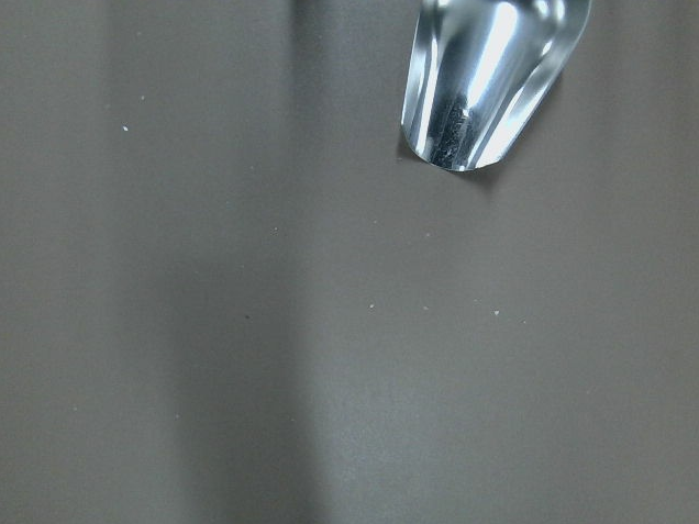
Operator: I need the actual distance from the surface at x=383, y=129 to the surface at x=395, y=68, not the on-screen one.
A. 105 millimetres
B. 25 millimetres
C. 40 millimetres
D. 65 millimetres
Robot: C.
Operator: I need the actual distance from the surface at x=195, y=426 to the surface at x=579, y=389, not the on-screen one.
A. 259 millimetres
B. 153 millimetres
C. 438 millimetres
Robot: A.
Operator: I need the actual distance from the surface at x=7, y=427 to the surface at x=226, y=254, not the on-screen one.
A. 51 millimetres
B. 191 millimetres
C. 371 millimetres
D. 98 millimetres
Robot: B.
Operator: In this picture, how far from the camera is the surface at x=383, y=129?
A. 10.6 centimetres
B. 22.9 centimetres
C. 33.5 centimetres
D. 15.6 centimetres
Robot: C.
